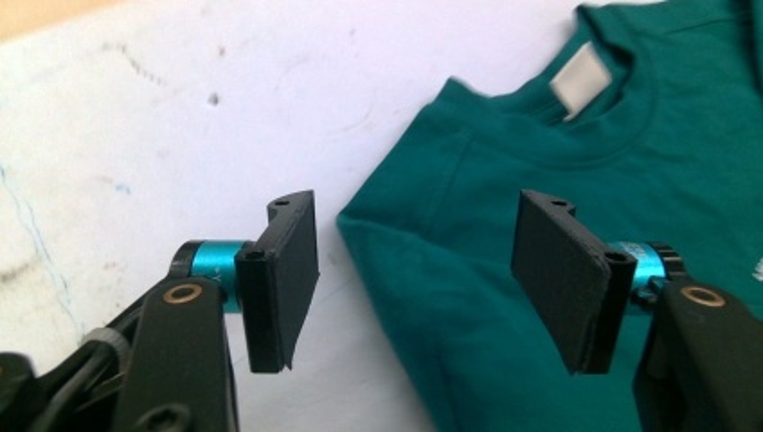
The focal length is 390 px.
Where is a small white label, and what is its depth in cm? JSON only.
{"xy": [580, 76], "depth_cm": 18.9}
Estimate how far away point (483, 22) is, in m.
0.226
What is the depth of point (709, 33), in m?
0.224
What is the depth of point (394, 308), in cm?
13.9
